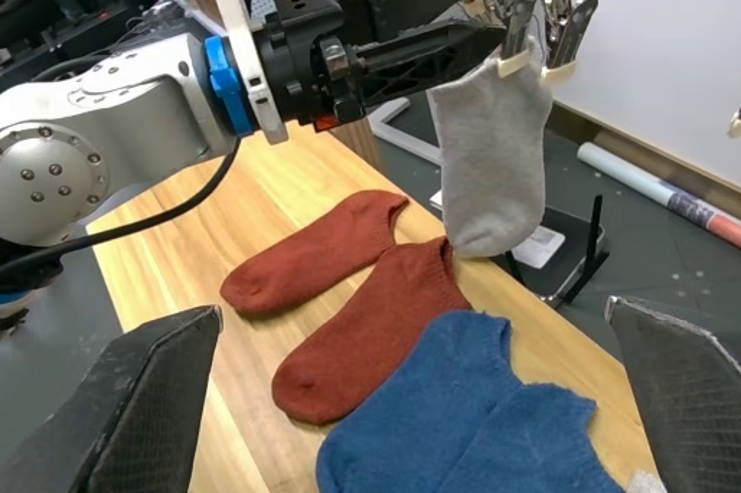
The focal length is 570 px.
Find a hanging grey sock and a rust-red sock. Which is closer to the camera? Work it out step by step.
Hanging grey sock: at (487, 162), depth: about 39.7 cm
Rust-red sock: at (313, 252), depth: about 51.9 cm
Depths: 39.7 < 51.9
Answer: hanging grey sock
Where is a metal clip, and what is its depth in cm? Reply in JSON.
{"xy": [518, 32], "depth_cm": 29.4}
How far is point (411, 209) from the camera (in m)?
0.535
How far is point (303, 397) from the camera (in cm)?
41.1
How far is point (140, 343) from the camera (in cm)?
7.8
